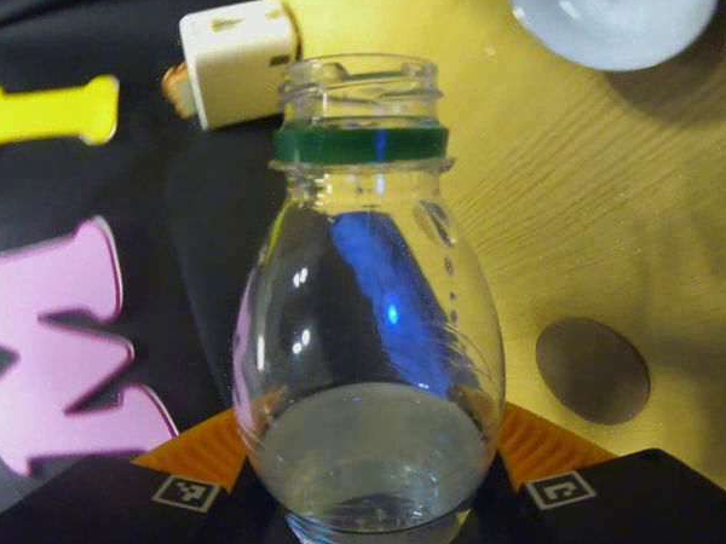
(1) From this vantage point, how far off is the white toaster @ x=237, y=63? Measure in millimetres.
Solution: Maybe 403 mm.
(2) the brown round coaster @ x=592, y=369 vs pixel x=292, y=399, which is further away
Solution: The brown round coaster @ x=592, y=369, I'd say.
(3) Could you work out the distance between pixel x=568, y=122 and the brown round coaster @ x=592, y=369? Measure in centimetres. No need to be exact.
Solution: The distance is about 16 cm.
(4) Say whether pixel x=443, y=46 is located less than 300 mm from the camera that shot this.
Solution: yes
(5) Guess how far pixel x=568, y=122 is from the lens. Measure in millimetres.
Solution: Maybe 152 mm.
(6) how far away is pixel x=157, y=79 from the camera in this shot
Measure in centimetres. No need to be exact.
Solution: The camera is 48 cm from pixel x=157, y=79.
